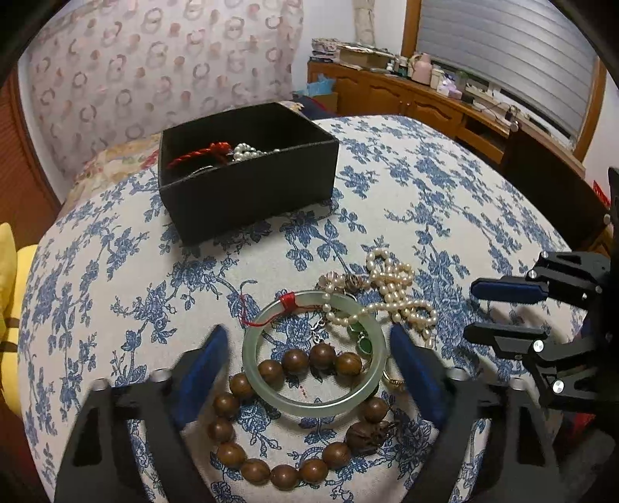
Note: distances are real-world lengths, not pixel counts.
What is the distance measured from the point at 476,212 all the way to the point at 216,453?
0.997ft

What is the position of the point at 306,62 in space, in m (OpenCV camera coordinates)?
(-0.023, -1.868, 1.629)

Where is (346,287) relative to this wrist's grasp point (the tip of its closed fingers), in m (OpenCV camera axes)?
(0.023, -0.020, 0.012)

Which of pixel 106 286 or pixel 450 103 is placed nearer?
pixel 106 286

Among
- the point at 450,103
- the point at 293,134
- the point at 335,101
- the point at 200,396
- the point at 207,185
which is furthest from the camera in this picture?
the point at 335,101

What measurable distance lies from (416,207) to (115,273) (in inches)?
10.64

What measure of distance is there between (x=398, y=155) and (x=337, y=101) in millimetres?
1787

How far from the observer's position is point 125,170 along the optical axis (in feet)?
2.531

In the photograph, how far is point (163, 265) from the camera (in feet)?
0.503

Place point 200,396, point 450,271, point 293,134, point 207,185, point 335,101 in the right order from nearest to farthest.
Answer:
1. point 200,396
2. point 207,185
3. point 450,271
4. point 293,134
5. point 335,101

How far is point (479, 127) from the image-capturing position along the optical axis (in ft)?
2.970

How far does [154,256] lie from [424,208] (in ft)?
0.787

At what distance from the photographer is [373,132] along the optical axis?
1.013ft

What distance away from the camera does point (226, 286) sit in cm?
14.7

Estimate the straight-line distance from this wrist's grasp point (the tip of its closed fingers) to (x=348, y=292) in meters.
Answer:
0.033

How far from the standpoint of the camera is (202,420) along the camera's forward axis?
0.096 m

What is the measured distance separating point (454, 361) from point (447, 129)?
1378 mm

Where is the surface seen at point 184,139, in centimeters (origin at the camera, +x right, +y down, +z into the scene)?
(-12.8, -12.7, 19.7)

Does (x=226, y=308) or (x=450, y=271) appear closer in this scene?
(x=226, y=308)

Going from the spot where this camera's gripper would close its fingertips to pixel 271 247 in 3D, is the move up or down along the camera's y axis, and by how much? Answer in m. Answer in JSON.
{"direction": "up", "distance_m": 0.046}

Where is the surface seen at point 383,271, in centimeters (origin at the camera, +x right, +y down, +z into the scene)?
(5.1, 0.5, 15.9)

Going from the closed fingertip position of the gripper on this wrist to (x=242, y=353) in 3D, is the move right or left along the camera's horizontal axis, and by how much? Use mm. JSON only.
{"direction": "left", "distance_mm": 33}

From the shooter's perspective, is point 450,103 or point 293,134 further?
point 450,103

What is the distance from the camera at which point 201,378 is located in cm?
7.9

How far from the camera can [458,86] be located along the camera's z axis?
100.8 centimetres

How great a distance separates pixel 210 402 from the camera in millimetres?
103

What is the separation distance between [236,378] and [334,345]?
5.6 centimetres
